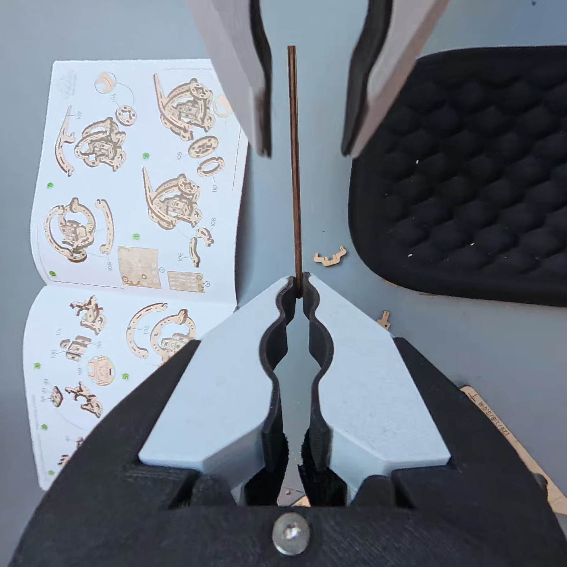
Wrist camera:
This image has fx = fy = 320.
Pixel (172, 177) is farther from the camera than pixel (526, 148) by 2.0 in.
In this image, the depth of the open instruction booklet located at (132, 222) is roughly 8.5 in.
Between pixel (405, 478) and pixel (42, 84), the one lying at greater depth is pixel (42, 84).
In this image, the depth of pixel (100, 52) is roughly 9.2 in.
